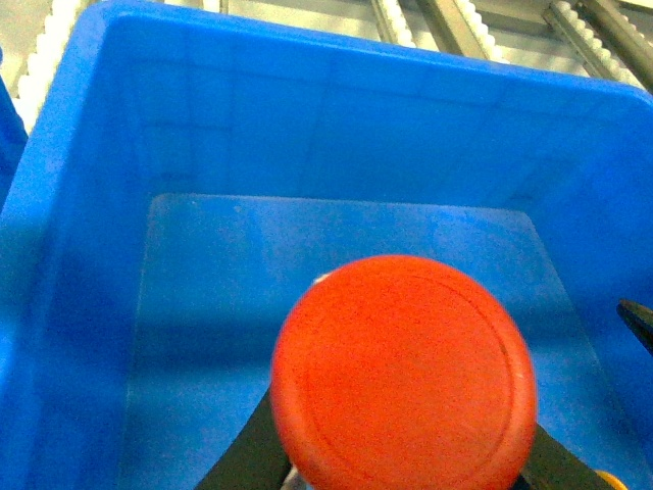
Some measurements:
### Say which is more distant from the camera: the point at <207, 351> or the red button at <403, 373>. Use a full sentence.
In this photo, of the point at <207, 351> and the red button at <403, 373>, the more distant one is the point at <207, 351>.

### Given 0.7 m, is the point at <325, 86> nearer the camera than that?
yes

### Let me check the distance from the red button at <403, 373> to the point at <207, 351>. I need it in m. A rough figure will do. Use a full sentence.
The straight-line distance between the red button at <403, 373> and the point at <207, 351> is 0.26 m.

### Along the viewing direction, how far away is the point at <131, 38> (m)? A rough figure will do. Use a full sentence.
Measured from the camera, the point at <131, 38> is 0.23 m away.

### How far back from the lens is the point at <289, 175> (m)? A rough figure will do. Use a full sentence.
Relative to the camera, the point at <289, 175> sits at a depth of 0.36 m.

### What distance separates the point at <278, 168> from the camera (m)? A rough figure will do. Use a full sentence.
From the viewpoint of this photo, the point at <278, 168> is 0.35 m away.

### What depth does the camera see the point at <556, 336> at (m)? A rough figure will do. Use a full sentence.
Along the camera's viewing axis, the point at <556, 336> is 0.39 m out.

